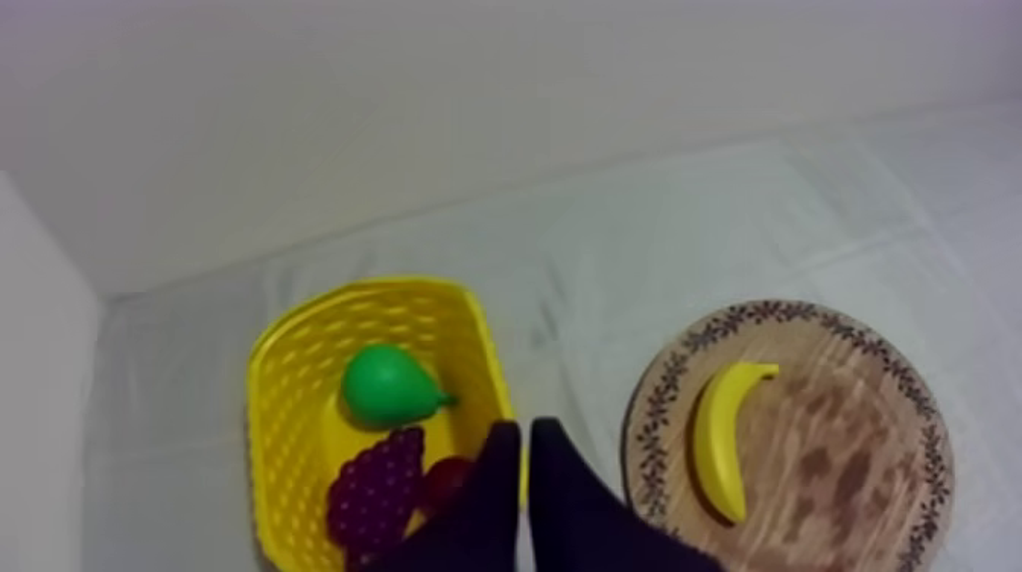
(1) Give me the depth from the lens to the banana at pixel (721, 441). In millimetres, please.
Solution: The banana at pixel (721, 441) has a depth from the camera of 442 millimetres.
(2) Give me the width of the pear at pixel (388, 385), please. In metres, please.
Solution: The width across the pear at pixel (388, 385) works out to 0.077 metres.
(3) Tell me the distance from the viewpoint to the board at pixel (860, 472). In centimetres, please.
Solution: From the viewpoint of this photo, the board at pixel (860, 472) is 43.4 centimetres away.
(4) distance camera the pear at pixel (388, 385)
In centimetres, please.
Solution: In this image, the depth of the pear at pixel (388, 385) is roughly 48.2 centimetres.
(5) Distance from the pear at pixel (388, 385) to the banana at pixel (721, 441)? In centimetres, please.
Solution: Straight-line distance, the banana at pixel (721, 441) to the pear at pixel (388, 385): 27.8 centimetres.
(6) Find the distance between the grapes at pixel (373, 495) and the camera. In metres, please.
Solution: The depth of the grapes at pixel (373, 495) is 0.436 metres.
